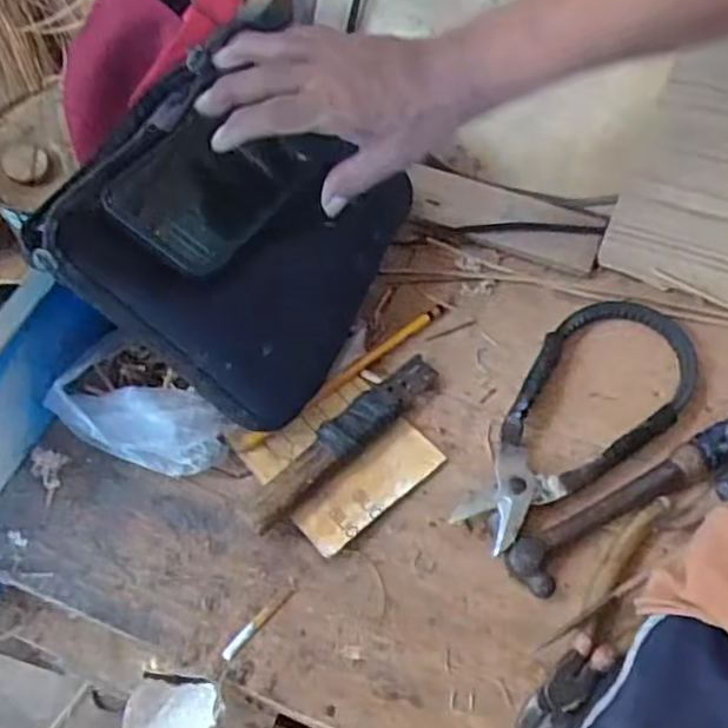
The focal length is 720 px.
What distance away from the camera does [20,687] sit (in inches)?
25.83

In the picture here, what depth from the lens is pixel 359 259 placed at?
0.490m

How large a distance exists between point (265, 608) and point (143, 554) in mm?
82

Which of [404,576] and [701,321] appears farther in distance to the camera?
[701,321]

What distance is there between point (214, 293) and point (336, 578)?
0.182m

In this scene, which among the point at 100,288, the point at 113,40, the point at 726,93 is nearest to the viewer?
the point at 100,288

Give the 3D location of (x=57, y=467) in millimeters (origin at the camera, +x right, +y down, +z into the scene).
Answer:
(-193, 65, 452)

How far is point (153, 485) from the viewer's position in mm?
450

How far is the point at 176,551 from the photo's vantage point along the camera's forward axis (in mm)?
429

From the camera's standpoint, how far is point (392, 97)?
38.6cm

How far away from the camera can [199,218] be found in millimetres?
427

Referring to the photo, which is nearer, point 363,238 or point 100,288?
point 100,288

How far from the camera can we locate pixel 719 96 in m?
0.444

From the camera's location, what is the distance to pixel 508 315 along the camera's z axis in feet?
1.719

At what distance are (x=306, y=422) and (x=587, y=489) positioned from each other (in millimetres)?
184

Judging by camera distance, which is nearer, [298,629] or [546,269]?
[298,629]

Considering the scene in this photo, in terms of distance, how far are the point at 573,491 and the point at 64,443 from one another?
325 mm

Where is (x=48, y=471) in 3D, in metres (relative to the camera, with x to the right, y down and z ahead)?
(-0.197, 0.068, 0.449)

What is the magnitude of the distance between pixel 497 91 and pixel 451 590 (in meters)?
0.283

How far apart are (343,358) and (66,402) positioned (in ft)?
0.576

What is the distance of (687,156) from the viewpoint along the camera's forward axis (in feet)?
1.583

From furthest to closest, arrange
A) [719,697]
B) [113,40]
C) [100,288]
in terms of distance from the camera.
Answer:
[113,40] → [100,288] → [719,697]

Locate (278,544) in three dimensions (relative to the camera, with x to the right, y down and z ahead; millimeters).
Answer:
(-52, 109, 432)
